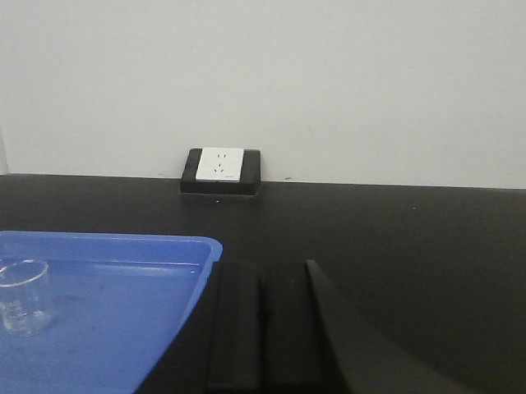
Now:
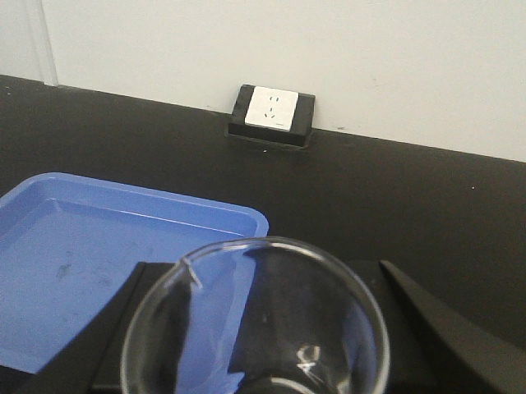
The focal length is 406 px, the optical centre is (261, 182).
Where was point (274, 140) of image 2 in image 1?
[227, 193]
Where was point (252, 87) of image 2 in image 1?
[200, 149]
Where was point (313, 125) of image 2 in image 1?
[262, 178]
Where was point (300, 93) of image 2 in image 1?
[245, 149]
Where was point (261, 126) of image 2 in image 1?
[212, 180]
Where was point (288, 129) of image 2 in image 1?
[237, 179]
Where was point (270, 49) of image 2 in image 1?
[213, 114]
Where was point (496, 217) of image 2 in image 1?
[439, 227]
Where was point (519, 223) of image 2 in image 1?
[460, 229]
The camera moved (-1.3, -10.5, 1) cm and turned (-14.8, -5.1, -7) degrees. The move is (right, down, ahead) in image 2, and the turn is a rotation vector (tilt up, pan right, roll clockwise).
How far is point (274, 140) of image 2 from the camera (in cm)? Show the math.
Match in image 1: (227, 193)
Lens distortion: small
Corrected for the turn = (227, 193) rotated by (14.8, 5.1, 7) degrees = (268, 85)
Shift in y = 85 - 140 = -55 px
Pixels from centre = 85 - 182 = -97 px
Depth = (focal length · move down - pixels from centre · move ahead) / shift = (406 · (-10.5) - (-97) · 1) / (-55) = (-4263 - (-97)) / (-55) = -4166 / (-55) = 75.7 cm
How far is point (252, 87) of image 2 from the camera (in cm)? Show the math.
Match in image 1: (200, 149)
Lens distortion: small
Corrected for the turn = (200, 149) rotated by (14.8, 5.1, 7) degrees = (246, 34)
Shift in y = 34 - 87 = -53 px
Pixels from centre = 34 - 182 = -148 px
Depth = (focal length · move down - pixels from centre · move ahead) / shift = (406 · (-10.5) - (-148) · 1) / (-53) = (-4263 - (-148)) / (-53) = -4115 / (-53) = 77.6 cm
